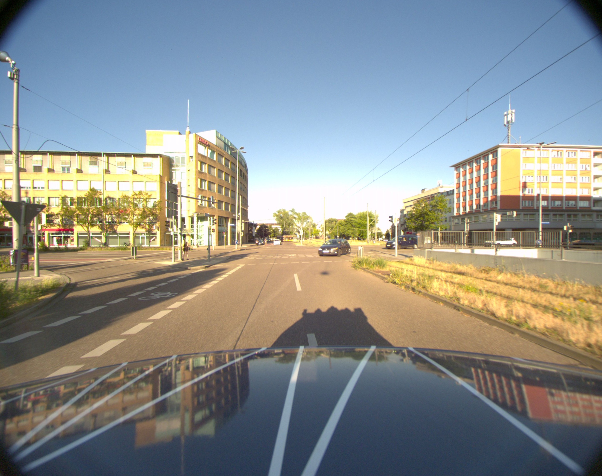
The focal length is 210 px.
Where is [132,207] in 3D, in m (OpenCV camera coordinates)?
(-35.82, -6.93, 44.72)

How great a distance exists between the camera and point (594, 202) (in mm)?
50396

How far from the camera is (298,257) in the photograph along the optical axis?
18.1 metres

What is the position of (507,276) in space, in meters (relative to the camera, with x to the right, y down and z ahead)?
(7.60, 1.32, 7.81)

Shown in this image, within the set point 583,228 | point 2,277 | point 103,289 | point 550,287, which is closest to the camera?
point 550,287

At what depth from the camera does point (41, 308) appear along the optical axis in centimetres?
562

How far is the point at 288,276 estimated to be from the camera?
952 centimetres

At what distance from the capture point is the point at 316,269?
446 inches

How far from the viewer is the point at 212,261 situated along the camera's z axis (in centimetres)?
1638

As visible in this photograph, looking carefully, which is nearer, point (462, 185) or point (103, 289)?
point (103, 289)

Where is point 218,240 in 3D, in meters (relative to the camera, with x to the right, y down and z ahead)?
(-18.65, -0.06, 47.38)

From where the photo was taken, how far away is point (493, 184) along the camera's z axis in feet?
161

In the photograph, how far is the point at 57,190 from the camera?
144ft

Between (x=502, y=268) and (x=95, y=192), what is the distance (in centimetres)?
5854

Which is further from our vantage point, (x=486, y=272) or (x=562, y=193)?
(x=562, y=193)

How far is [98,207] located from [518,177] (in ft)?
290

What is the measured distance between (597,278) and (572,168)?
236 ft

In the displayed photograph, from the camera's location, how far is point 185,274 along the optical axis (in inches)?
427

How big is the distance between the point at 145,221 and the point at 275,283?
43618 mm

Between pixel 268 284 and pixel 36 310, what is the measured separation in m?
6.08

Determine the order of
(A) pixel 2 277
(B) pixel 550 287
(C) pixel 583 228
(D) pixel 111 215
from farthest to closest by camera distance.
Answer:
(C) pixel 583 228 → (D) pixel 111 215 → (A) pixel 2 277 → (B) pixel 550 287

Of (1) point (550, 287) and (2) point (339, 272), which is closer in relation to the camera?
(1) point (550, 287)

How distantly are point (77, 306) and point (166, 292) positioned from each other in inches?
83.2
